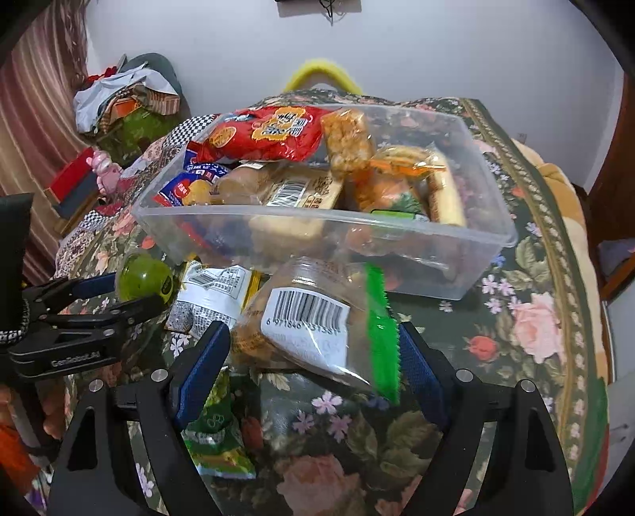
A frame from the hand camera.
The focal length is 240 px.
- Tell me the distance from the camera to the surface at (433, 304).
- 15.0 cm.
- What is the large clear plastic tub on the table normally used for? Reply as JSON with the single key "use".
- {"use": "storing and holding items"}
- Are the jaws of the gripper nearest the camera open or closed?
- They are open
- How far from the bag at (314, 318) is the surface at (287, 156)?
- About 12.1 cm apart.
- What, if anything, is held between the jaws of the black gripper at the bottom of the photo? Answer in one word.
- Nothing
